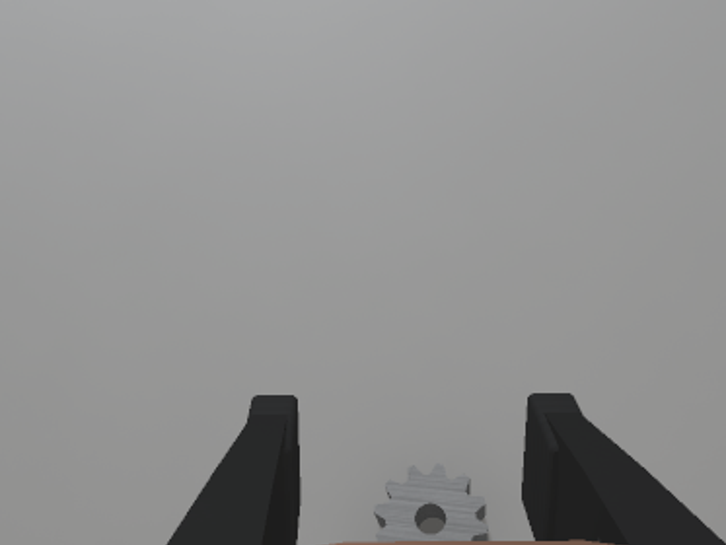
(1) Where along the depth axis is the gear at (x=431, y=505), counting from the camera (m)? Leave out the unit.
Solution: 0.249
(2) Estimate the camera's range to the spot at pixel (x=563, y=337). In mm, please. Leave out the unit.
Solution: 282
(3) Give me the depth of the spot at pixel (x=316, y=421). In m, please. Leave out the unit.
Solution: 0.279
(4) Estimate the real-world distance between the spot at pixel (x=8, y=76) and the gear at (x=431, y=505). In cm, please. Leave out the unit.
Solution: 21.7
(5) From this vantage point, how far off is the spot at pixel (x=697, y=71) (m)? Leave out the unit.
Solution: 0.317
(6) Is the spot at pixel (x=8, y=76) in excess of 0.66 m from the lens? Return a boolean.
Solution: False
